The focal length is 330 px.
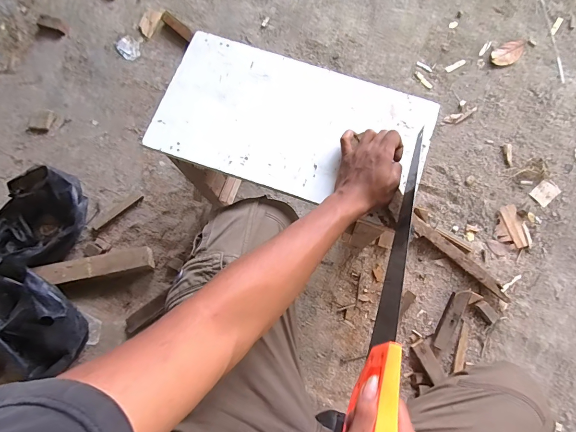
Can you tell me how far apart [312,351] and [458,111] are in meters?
0.67

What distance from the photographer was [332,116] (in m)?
0.53

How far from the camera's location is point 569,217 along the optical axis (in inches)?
28.03

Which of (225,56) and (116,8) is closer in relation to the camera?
(225,56)

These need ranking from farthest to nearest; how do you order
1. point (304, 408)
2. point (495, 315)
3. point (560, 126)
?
point (560, 126), point (495, 315), point (304, 408)

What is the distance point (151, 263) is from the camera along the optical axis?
2.426 ft

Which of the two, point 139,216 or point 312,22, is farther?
point 312,22

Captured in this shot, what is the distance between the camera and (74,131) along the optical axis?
814mm

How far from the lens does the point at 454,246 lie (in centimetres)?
69.1

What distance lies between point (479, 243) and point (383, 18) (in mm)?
635

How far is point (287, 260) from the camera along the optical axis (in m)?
0.34

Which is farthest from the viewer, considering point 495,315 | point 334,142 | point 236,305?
point 495,315

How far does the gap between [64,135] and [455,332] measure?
0.97 metres

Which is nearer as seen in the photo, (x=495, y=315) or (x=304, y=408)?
(x=304, y=408)

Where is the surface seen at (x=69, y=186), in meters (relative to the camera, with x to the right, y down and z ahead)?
(-0.435, -0.058, 0.715)

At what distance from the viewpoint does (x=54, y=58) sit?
0.86 m

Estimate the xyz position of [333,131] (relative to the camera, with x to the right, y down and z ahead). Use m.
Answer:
(0.074, -0.134, 0.522)

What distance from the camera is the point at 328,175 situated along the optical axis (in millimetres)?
504

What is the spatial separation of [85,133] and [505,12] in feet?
3.67

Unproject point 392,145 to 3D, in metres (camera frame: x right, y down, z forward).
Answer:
(0.146, -0.097, 0.449)

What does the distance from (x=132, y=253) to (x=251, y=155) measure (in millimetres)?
359

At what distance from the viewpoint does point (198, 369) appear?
0.802ft

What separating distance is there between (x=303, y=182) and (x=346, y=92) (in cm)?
16.9
